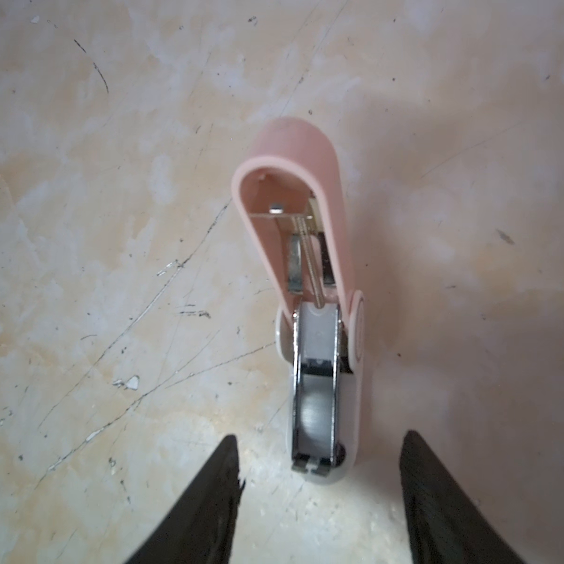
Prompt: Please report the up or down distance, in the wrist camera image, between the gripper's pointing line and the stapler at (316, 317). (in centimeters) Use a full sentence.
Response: In the wrist camera image, the vertical offset of the stapler at (316, 317) from the gripper's pointing line is 2.7 centimetres up.

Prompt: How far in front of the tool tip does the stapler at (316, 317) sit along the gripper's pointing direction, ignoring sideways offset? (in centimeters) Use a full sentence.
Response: Ignoring sideways offset, the stapler at (316, 317) is ahead of the fingertips along the tool axis by 2.8 centimetres.

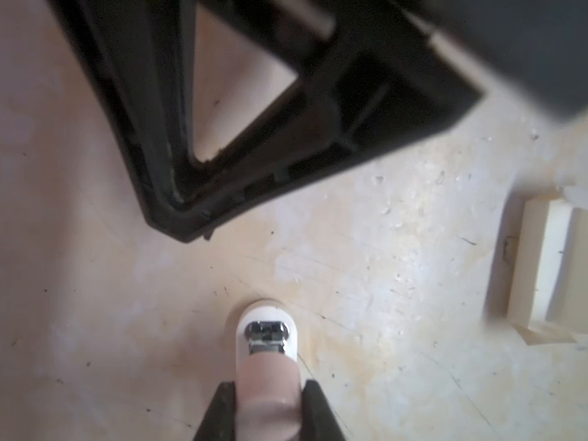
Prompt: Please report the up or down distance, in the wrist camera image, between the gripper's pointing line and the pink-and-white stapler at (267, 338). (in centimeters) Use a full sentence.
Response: In the wrist camera image, the vertical offset of the pink-and-white stapler at (267, 338) from the gripper's pointing line is 0.9 centimetres up.

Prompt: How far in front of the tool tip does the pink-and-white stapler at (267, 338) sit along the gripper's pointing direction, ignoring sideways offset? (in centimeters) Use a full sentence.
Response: Ignoring sideways offset, the pink-and-white stapler at (267, 338) is ahead of the fingertips along the tool axis by 1.8 centimetres.

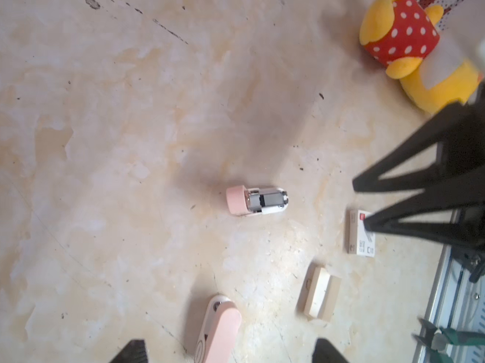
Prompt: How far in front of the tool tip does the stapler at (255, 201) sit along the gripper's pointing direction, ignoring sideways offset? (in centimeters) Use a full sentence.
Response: Ignoring sideways offset, the stapler at (255, 201) is ahead of the fingertips along the tool axis by 18.2 centimetres.

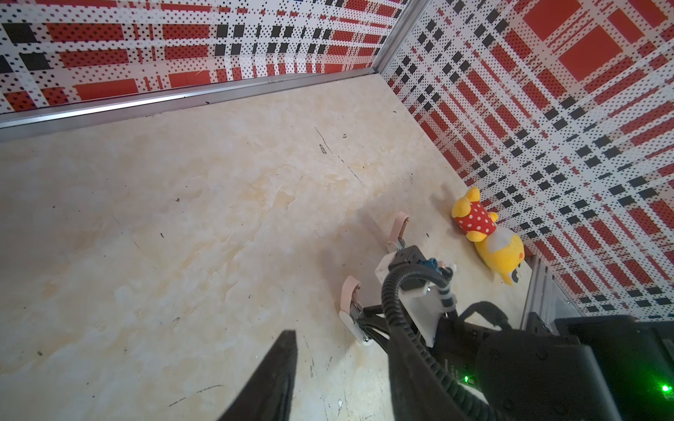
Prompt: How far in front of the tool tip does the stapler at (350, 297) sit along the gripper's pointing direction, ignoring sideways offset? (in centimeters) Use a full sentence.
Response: Ignoring sideways offset, the stapler at (350, 297) is ahead of the fingertips along the tool axis by 18.9 centimetres.

